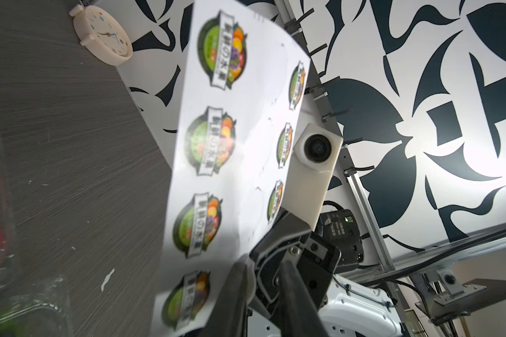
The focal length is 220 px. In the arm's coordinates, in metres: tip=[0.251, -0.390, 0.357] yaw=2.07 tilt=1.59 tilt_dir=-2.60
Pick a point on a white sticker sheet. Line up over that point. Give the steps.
White sticker sheet: pixel (245, 111)
Spot straight below the gripper: left of the picture
Gap right in the picture: about -0.058 m (as if seen from straight overhead; perspective puts the point's pixel right of the landing spot)
Gap up in the picture: about 0.015 m
Picture right, in the arm's axes = (cos(yaw), sin(yaw)) = (cos(2.07), sin(2.07)) = (-0.479, 0.878)
Picture up, in the arm's axes = (-sin(yaw), cos(yaw)) = (-0.878, -0.479)
Move = gap right * picture right + gap up * picture up = -0.058 * (-0.479, 0.878) + 0.015 * (-0.878, -0.479) = (0.015, -0.058) m
New position = tip + move = (0.251, -0.390) + (0.015, -0.058) = (0.266, -0.448) m
Length of the move = sqrt(0.015^2 + (-0.058)^2) = 0.060 m
Lined up before the move (within 0.02 m)? 0.060 >= 0.02, so no
